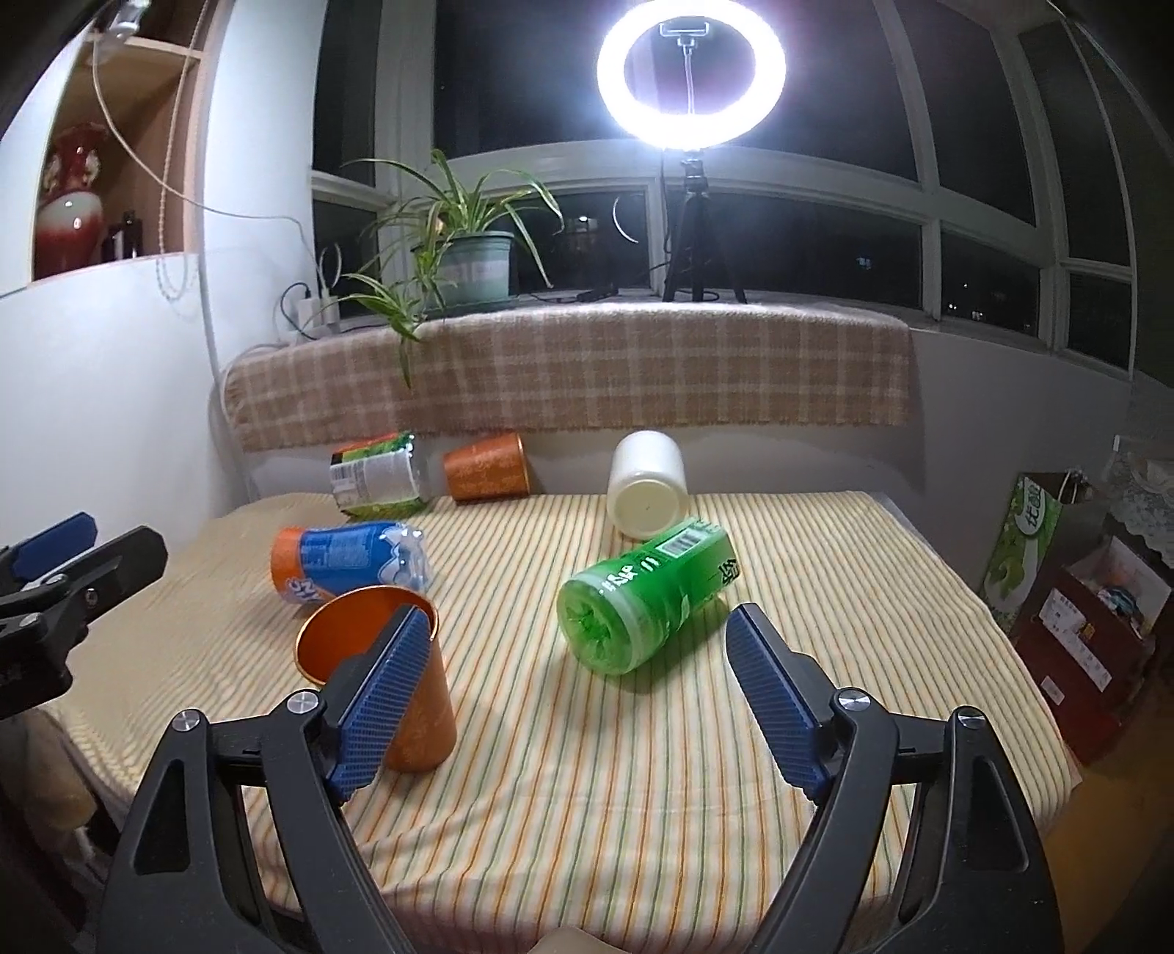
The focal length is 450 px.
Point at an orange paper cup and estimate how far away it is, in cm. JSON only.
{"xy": [491, 468], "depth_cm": 45.8}
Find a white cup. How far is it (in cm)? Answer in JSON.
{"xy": [646, 488], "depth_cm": 36.5}
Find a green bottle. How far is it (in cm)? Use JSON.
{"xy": [621, 607], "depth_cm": 23.0}
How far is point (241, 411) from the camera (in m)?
0.519
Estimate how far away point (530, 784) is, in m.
0.187
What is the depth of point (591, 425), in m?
0.492
